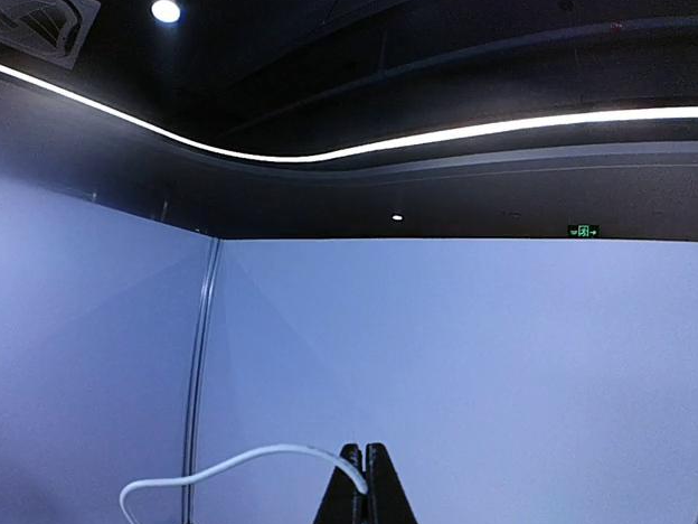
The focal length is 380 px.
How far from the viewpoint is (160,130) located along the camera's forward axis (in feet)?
8.06

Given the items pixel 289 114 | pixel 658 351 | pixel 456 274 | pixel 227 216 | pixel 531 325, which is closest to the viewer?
pixel 658 351

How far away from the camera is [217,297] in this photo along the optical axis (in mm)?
1048

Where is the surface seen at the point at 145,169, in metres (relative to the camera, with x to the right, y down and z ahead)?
(-1.956, -0.881, 3.226)

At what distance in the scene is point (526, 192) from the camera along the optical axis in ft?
9.53

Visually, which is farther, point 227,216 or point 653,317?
point 227,216

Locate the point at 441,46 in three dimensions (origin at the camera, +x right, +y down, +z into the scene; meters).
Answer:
(0.537, -1.263, 1.936)

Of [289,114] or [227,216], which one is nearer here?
[289,114]

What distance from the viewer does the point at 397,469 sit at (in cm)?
58.5

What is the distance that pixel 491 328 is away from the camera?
0.54 m

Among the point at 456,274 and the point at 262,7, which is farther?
the point at 262,7

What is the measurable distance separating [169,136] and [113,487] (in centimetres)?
246.1

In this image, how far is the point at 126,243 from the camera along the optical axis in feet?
2.90

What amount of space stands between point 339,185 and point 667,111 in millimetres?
2872

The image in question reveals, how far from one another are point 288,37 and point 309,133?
113.3cm

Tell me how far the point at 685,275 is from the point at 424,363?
425 millimetres

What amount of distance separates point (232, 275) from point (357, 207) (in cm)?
292.2

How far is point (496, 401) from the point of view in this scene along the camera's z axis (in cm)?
50.9

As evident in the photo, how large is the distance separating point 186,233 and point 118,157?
8.979 ft

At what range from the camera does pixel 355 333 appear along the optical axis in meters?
0.71

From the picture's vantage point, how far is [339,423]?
685mm

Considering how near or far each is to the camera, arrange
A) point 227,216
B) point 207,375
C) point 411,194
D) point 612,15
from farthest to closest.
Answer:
point 227,216, point 411,194, point 612,15, point 207,375

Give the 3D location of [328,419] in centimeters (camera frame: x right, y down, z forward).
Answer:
(-4.2, 30.9, 70.4)
